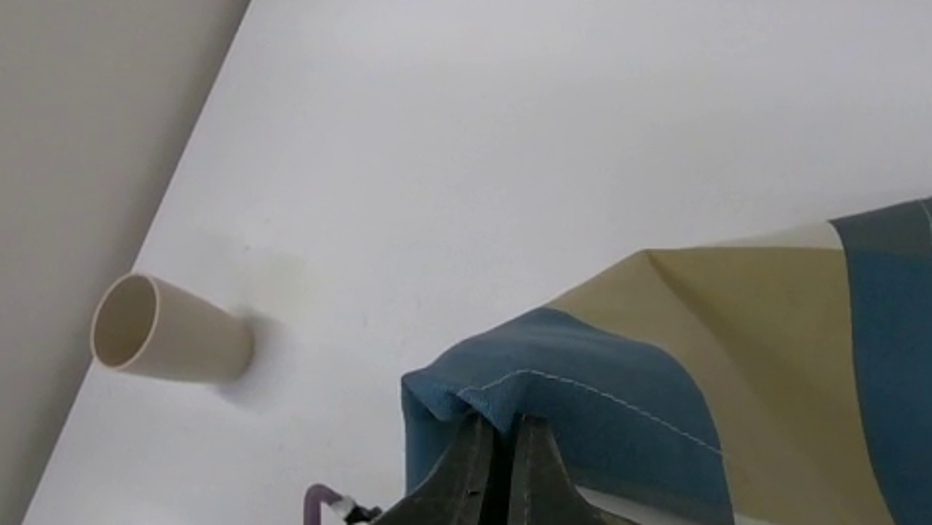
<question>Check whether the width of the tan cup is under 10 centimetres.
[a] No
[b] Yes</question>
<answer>[b]</answer>
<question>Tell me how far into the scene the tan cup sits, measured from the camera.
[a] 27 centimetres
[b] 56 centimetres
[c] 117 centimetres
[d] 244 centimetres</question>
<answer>[b]</answer>
